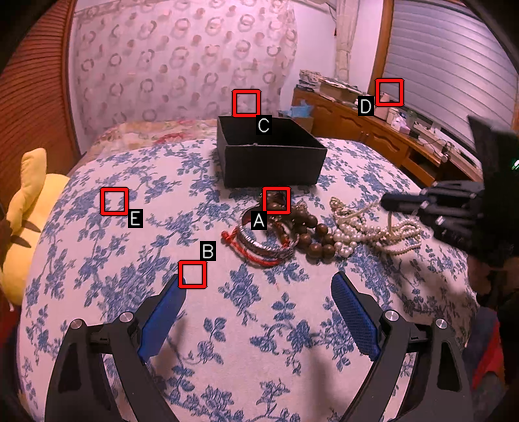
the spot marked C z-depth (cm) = 188.9
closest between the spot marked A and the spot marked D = spot marked A
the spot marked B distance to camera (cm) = 15.1
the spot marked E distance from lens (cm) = 19.8
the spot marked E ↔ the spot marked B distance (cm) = 14.9
